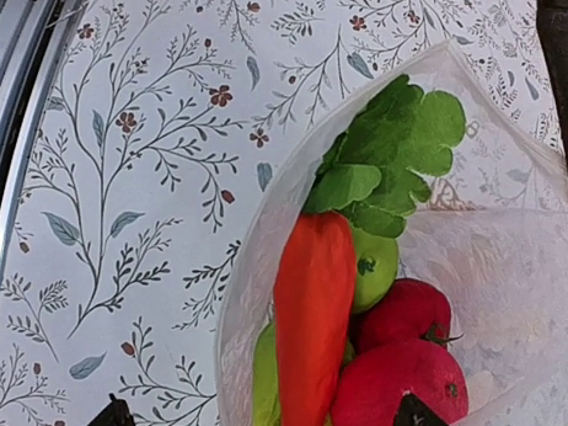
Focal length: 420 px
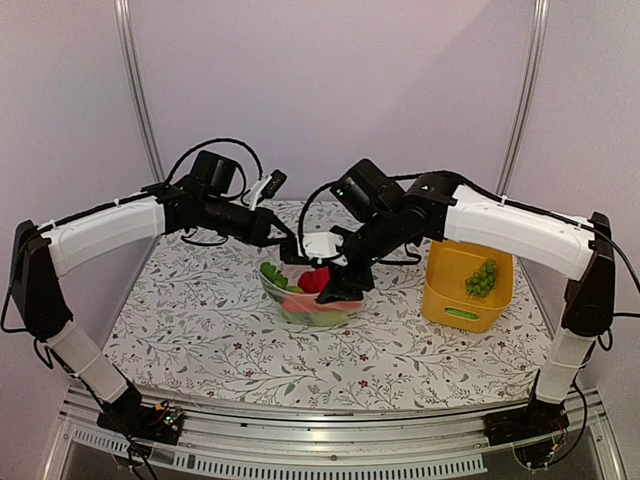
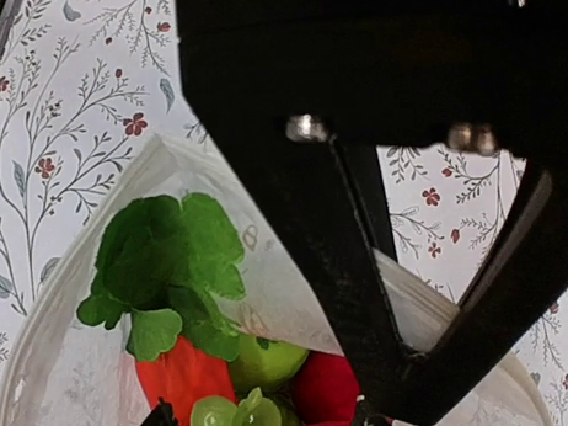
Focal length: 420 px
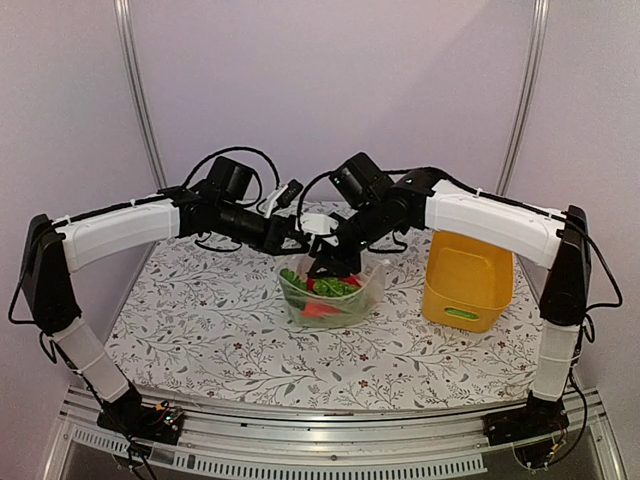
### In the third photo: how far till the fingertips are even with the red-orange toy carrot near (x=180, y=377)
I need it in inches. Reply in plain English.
The forward distance from the fingertips along the gripper's pointing direction to the red-orange toy carrot near (x=180, y=377) is 1.9 in.

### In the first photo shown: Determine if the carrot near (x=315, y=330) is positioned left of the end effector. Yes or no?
no

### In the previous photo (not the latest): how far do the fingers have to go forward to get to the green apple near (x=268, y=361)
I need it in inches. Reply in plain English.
The gripper's remaining advance to be level with the green apple near (x=268, y=361) is 3.3 in.

